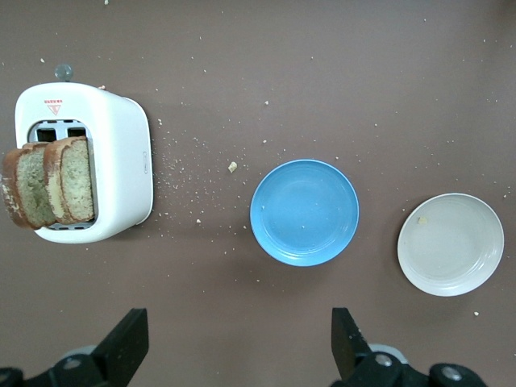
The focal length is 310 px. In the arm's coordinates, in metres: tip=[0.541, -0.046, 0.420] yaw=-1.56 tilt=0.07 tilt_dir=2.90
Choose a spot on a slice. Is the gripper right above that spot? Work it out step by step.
Slice: at (26, 197)
Going straight down, the gripper lands at: (259, 195)
Offset right in the image ~ -0.272 m
Offset up in the image ~ 0.032 m
Image right, in the arm's axes = (cos(yaw), sin(yaw)) = (cos(-1.56), sin(-1.56)) = (0.011, -1.000)
Image up, in the arm's axes = (-sin(yaw), cos(yaw)) = (1.000, 0.011)
Move = offset right * image right + offset up * image up = -0.272 * (0.011, -1.000) + 0.032 * (1.000, 0.011) = (0.029, 0.272) m
Target = tip + move = (0.541, -0.046) + (0.029, 0.272) = (0.570, 0.226) m
Length of the move = sqrt(0.029**2 + 0.272**2) = 0.274 m
Lined up (within 0.02 m)? 0.274 >= 0.02, so no
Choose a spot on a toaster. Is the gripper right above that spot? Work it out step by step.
Toaster: at (58, 110)
Going straight down, the gripper lands at: (259, 195)
Offset right in the image ~ -0.261 m
Offset up in the image ~ 0.139 m
Image right, in the arm's axes = (cos(yaw), sin(yaw)) = (cos(-1.56), sin(-1.56)) = (0.011, -1.000)
Image up, in the arm's axes = (-sin(yaw), cos(yaw)) = (1.000, 0.011)
Move = offset right * image right + offset up * image up = -0.261 * (0.011, -1.000) + 0.139 * (1.000, 0.011) = (0.136, 0.263) m
Target = tip + move = (0.541, -0.046) + (0.136, 0.263) = (0.677, 0.217) m
Length of the move = sqrt(0.136**2 + 0.263**2) = 0.296 m
Lined up (within 0.02 m)? 0.296 >= 0.02, so no
